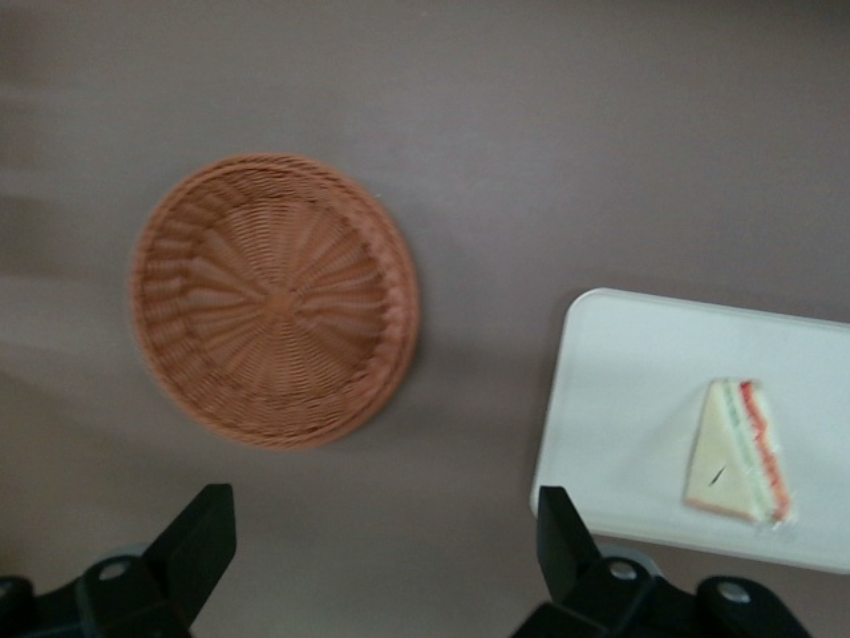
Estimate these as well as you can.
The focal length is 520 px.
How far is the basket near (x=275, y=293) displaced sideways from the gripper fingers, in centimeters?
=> 14.7 cm left.
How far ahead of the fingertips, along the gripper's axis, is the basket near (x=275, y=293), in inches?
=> 15.4 in.
